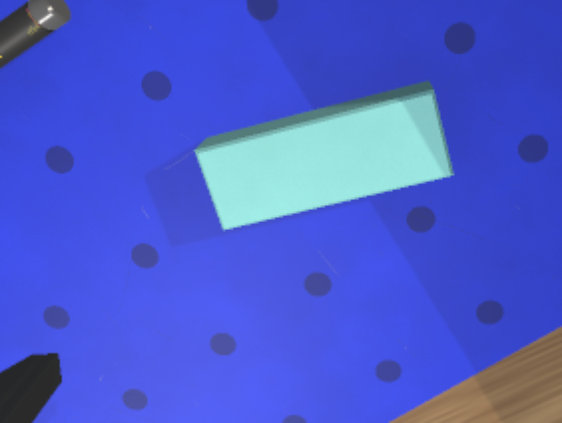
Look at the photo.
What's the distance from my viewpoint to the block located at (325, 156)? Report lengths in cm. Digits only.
21.6

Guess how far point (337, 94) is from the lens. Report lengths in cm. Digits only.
22.6

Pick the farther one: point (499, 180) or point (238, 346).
point (238, 346)

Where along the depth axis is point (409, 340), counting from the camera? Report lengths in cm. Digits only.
26.8

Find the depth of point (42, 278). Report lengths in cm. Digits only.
28.3

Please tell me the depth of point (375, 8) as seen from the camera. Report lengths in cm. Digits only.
20.9

